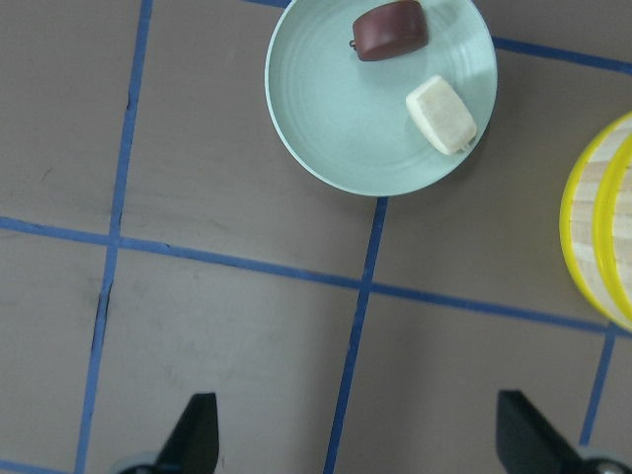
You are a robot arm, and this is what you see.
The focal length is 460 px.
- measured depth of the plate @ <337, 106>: 41.4 cm
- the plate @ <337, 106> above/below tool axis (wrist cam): up: 15.0 cm
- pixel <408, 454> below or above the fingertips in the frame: below
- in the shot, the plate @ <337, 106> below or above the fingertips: above
